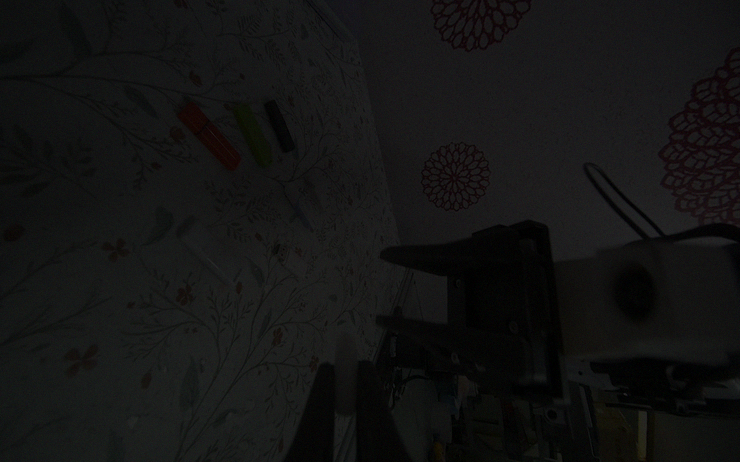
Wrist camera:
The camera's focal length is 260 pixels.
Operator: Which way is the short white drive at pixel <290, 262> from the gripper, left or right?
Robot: Pretty sure it's left.
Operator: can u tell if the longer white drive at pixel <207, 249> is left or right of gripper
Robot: Left, no doubt.
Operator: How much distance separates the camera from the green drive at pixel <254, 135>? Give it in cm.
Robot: About 24.4 cm from the camera.
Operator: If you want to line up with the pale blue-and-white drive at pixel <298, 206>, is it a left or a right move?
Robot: Left, as far as I can tell.
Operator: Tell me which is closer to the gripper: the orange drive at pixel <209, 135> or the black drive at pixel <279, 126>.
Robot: Nearer: the orange drive
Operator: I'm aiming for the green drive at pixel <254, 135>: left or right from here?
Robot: I'm going with left.
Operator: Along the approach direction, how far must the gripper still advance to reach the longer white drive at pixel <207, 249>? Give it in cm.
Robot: Looks like 9.9 cm.
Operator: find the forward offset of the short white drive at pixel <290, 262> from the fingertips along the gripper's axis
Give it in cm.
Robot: Roughly 16.5 cm ahead of the tips.
